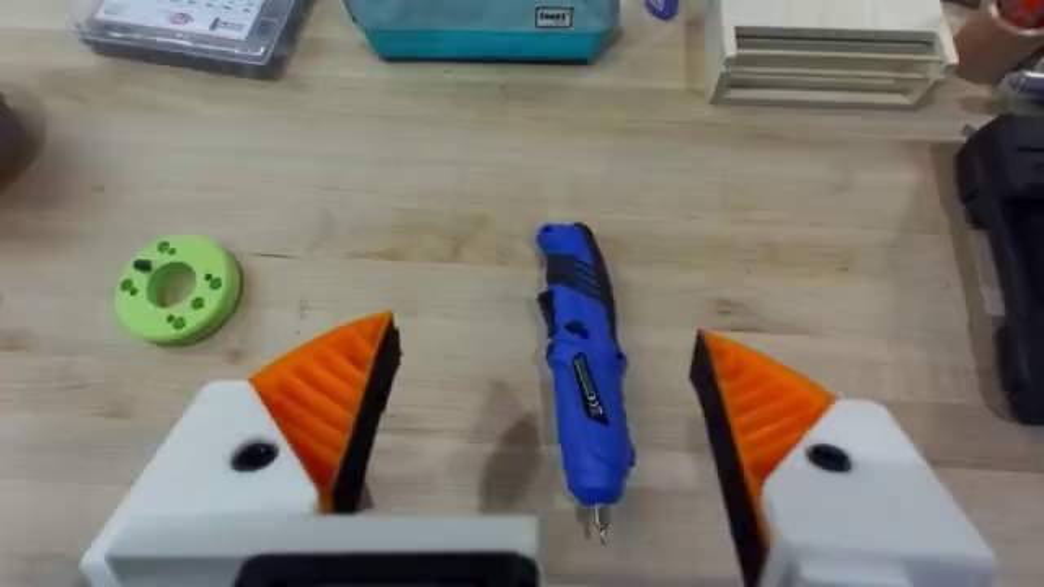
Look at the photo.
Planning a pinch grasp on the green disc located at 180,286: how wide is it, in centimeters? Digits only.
9.4

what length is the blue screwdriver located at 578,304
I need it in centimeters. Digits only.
20.6

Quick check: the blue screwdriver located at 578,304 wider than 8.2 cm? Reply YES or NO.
NO.

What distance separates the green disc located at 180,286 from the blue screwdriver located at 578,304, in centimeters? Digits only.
31.7

